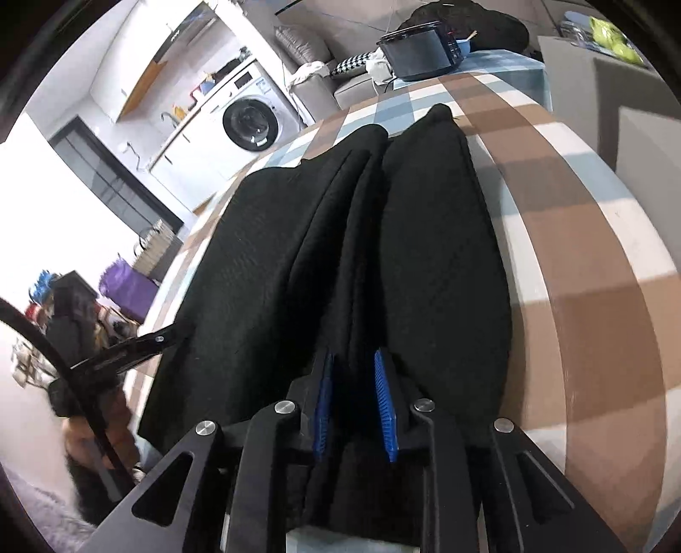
[request] How far away does point (526, 361) sit from the point where this was shot? Roughly is fine.
[reply] 4 inches
[request] Between point (176, 103) and point (141, 215), which is further from where the shot was taken?
A: point (176, 103)
B: point (141, 215)
[reply] B
[request] Tell me how far it is between point (177, 115) and point (176, 103).
A: 21 inches
B: 7 inches
C: 13 inches
[reply] B
[request] Judging by depth only, is point (552, 366) nearer to the viewer than point (177, 115)?
A: No
B: Yes
[reply] B
